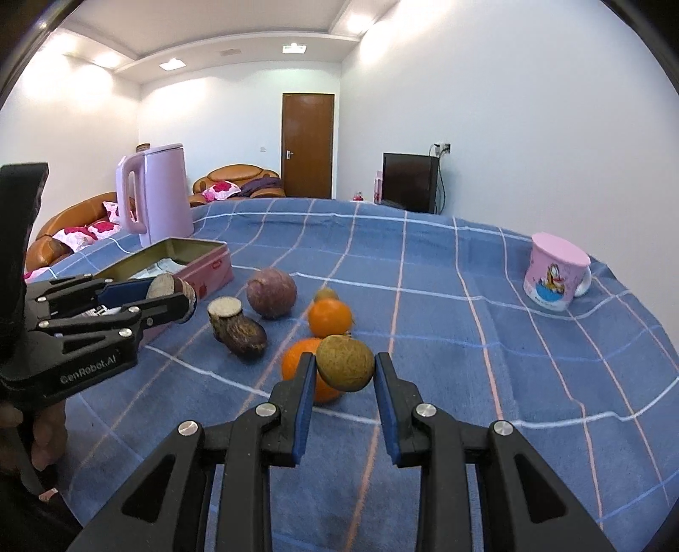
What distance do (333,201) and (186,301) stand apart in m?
0.37

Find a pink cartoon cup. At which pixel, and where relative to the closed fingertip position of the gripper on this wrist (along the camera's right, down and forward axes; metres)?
(556, 271), offset (0.279, -0.063, 0.127)

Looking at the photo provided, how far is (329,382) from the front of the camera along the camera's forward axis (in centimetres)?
10.8

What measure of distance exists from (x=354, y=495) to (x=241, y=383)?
0.11 m

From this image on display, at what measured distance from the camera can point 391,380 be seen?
0.308 ft

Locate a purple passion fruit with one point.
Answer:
(271, 292)

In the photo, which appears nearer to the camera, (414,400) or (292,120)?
(414,400)

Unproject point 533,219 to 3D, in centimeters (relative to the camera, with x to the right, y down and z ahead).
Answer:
(86.7, -33.0, 92.0)

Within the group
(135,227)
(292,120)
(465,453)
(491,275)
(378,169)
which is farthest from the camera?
(292,120)

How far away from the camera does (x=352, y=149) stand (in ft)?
10.72

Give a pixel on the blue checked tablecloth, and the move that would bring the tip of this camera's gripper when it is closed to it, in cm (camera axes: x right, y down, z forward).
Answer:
[467,382], offset (9.6, 3.4, 5.0)

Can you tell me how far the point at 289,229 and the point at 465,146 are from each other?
1383 mm

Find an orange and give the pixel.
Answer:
(293, 361)

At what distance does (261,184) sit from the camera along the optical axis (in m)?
3.31

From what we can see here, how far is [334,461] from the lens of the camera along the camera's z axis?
0.13m

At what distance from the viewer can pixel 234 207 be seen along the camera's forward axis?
1.681 ft

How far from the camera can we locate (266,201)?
50.1cm

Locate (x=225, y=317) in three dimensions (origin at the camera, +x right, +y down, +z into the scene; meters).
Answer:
(-0.100, 0.021, 0.206)

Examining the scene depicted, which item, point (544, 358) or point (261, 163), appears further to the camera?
point (261, 163)

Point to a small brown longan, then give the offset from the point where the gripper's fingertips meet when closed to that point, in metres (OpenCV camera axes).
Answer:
(346,369), offset (0.001, -0.004, -0.024)

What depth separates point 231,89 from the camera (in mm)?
2979

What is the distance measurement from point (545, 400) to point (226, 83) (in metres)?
4.88
